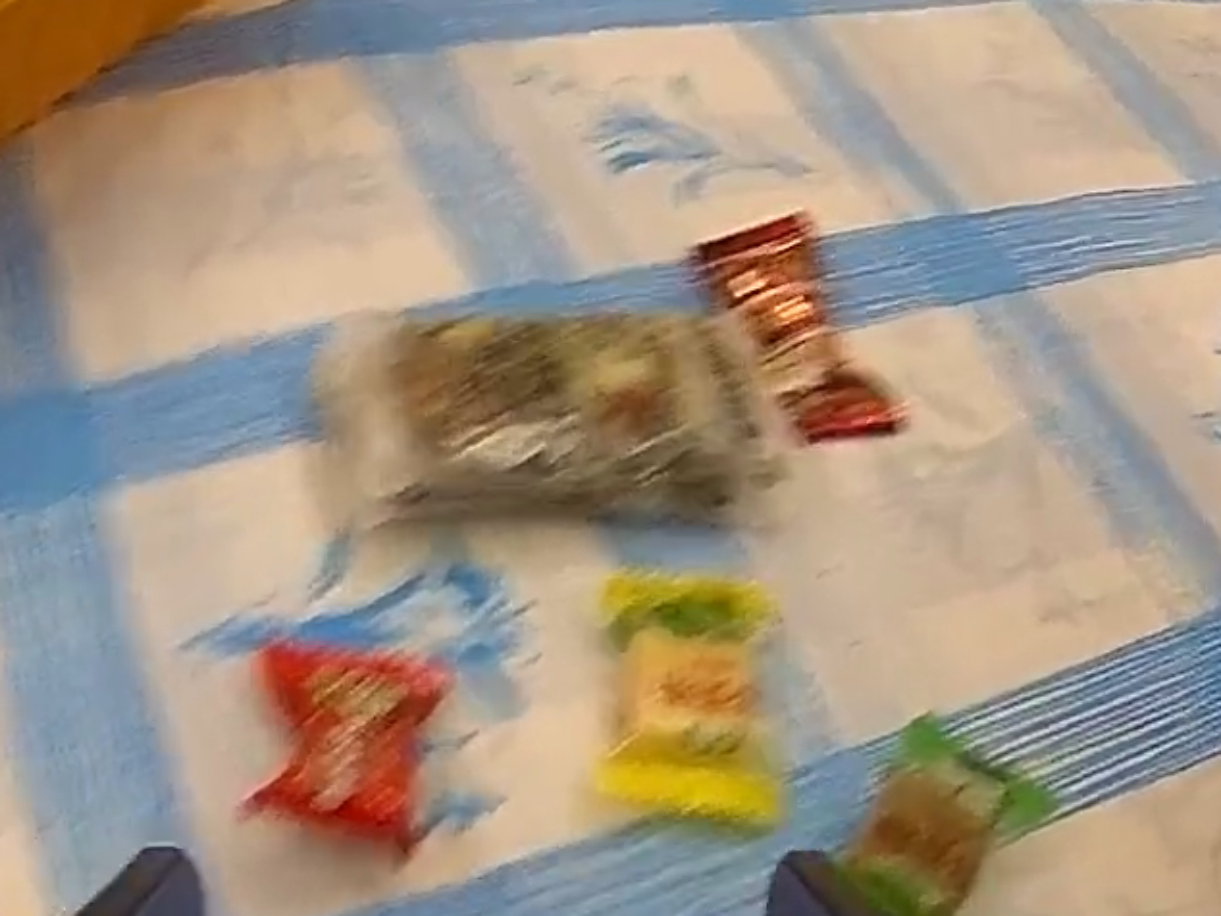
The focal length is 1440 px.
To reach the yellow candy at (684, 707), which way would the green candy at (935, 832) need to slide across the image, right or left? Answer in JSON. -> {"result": "left"}
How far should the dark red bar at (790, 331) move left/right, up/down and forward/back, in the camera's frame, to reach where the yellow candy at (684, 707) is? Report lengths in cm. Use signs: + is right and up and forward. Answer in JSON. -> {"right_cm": -3, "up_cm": -7, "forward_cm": -5}
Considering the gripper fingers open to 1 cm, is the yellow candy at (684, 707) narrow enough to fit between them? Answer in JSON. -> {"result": false}
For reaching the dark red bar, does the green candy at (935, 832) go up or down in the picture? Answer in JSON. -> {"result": "up"}
